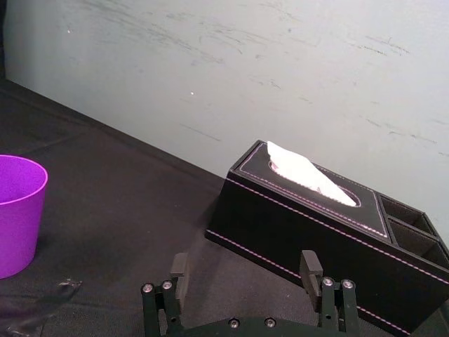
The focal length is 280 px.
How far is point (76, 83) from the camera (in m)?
0.802
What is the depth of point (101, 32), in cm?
71.9
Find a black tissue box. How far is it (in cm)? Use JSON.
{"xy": [309, 218], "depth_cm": 27.2}
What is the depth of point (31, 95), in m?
0.498
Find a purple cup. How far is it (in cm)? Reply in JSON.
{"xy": [17, 211], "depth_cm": 18.3}
